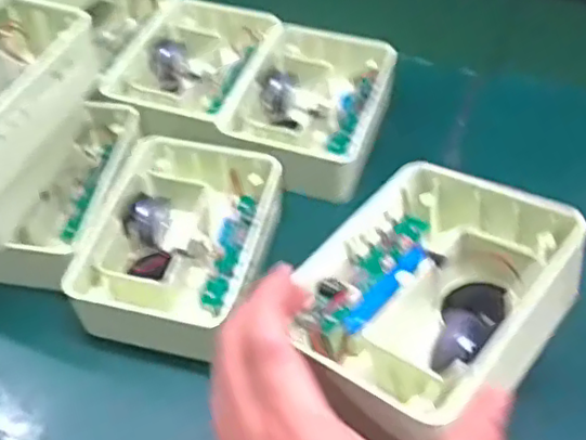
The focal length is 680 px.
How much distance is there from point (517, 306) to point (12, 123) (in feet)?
0.957

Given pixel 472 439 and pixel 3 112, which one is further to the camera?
pixel 3 112

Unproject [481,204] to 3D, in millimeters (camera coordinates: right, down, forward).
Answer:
(103, -9, 377)

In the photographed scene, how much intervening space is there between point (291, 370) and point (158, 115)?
29.4 centimetres

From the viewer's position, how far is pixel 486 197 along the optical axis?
373 millimetres

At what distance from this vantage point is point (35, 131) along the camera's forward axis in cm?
41.3

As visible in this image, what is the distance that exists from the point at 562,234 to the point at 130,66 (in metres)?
0.371

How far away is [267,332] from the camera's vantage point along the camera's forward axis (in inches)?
11.24

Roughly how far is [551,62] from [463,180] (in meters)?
0.324

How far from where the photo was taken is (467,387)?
0.289 m

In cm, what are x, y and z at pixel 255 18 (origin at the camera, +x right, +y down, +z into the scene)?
(-3.3, -17.4, 58.4)

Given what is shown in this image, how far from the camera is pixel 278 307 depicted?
297mm

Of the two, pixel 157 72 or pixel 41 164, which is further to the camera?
pixel 157 72

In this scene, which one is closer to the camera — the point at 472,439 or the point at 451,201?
the point at 472,439

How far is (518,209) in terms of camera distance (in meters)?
0.362

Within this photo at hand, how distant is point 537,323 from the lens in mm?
319

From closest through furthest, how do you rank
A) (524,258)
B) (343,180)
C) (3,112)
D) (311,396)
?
(311,396) < (524,258) < (3,112) < (343,180)

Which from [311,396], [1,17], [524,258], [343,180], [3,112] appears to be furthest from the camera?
[343,180]

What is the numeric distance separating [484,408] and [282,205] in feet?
0.844

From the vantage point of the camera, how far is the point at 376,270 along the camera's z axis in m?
0.365

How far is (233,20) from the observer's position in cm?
59.2

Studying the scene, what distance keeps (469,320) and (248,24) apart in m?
0.362

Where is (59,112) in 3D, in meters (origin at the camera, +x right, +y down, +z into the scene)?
(-0.151, -0.069, 0.434)
